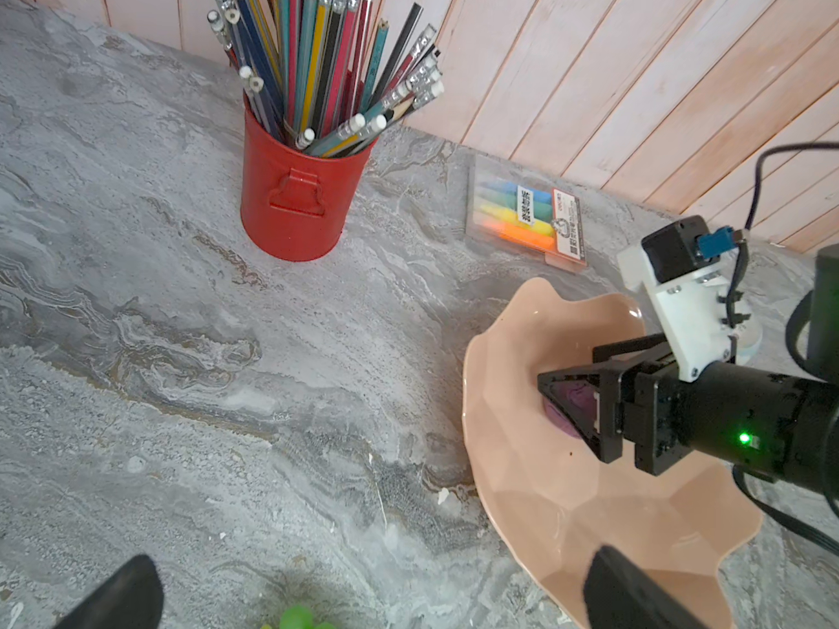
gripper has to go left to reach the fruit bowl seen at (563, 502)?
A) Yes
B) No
B) No
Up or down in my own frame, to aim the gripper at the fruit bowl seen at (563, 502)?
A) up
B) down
B) down
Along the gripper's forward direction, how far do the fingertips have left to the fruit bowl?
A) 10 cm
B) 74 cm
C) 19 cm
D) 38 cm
C) 19 cm
